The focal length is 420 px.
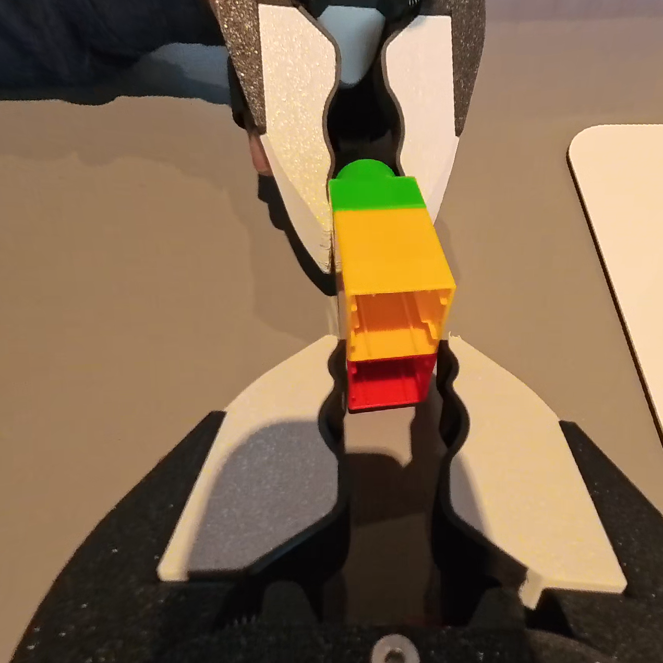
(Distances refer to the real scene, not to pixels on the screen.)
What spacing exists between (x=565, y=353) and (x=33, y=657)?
0.19 m

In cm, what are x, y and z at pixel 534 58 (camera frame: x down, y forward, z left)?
(-18.8, 29.1, -14.5)

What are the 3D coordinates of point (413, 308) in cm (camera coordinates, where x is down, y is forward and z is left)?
(-0.6, 12.6, -2.6)

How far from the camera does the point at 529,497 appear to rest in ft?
0.23

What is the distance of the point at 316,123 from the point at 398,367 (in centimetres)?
9.7

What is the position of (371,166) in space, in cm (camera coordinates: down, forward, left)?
(-6.1, 16.3, -1.7)

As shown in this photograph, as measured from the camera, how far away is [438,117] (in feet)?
0.55

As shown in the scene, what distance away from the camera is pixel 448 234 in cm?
21.9

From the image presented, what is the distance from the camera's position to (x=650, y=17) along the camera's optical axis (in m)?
0.31

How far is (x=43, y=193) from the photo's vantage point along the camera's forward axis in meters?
0.26

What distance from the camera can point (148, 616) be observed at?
58mm

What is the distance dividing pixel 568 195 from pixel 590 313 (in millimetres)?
78

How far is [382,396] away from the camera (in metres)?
0.16

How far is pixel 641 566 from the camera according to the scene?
0.183 ft

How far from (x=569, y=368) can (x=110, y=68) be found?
33.3 cm

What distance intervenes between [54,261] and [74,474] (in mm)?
112

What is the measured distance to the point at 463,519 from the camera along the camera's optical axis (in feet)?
0.22
